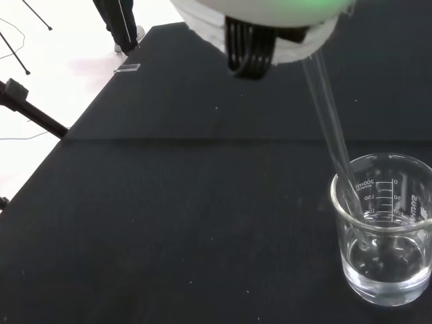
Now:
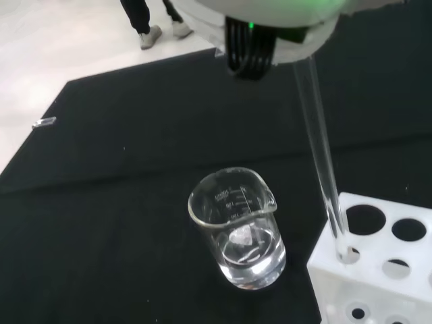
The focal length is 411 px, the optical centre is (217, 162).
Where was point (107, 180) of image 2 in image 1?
[197, 141]
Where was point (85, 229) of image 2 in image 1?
[172, 192]
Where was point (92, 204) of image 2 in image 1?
[180, 165]
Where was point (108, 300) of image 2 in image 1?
[199, 279]
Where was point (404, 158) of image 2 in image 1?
out of view
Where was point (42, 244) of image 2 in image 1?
[124, 201]
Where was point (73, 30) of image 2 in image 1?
out of view
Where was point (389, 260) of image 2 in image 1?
out of view
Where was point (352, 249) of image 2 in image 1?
out of view
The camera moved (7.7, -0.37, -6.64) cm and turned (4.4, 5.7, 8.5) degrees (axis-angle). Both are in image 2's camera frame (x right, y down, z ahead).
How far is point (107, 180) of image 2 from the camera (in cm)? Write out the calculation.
Same point in image 1: (197, 141)
Lens distortion: small
Without the rotation = (197, 141) rotated by (-4.4, -5.7, -8.5) degrees = (155, 179)
Shift in x = 155 − 107 = 48 px
Pixels from centre = 155 − 217 = -62 px
Depth = (focal length × move right − pixels from centre × move ahead) / shift = (411 × 7.7 − (-62) × (-6.64)) / 48 = (3164.7 − 411.68) / 48 = 2753.02 / 48 = 57.4 cm
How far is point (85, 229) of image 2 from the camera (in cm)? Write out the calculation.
Same point in image 1: (172, 192)
Lens distortion: small
Without the rotation = (172, 192) rotated by (-4.4, -5.7, -8.5) degrees = (137, 234)
Shift in x = 137 − 85 = 52 px
Pixels from centre = 137 − 217 = -80 px
Depth = (focal length × move right − pixels from centre × move ahead) / shift = (411 × 7.7 − (-80) × (-6.64)) / 52 = (3164.7 − 531.2) / 52 = 2633.5 / 52 = 50.6 cm
